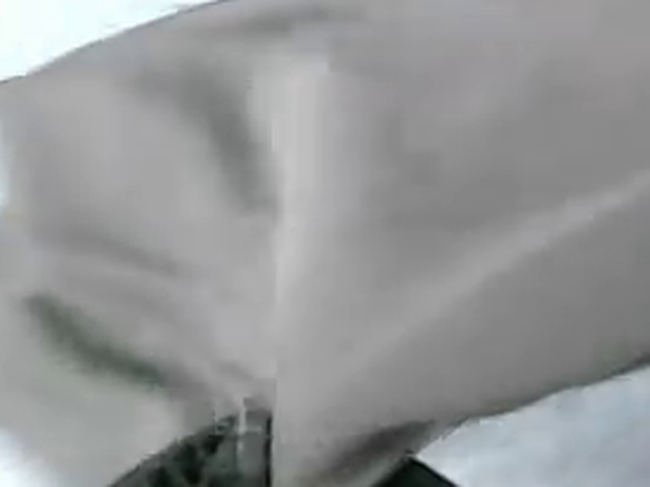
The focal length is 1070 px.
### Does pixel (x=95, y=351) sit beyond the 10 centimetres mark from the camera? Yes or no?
yes

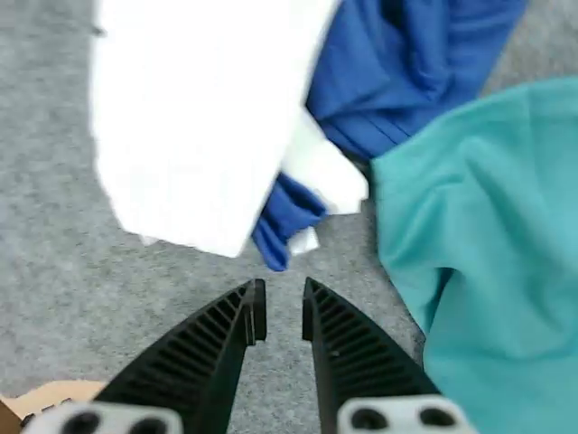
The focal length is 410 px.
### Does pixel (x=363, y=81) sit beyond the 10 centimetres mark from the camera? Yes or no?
yes

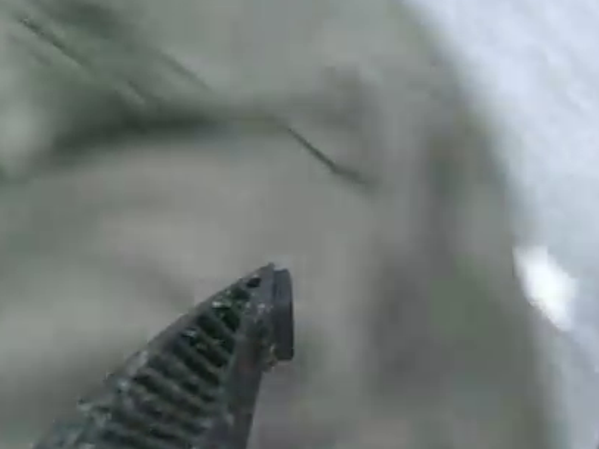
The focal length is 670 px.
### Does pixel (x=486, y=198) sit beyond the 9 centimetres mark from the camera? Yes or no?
yes

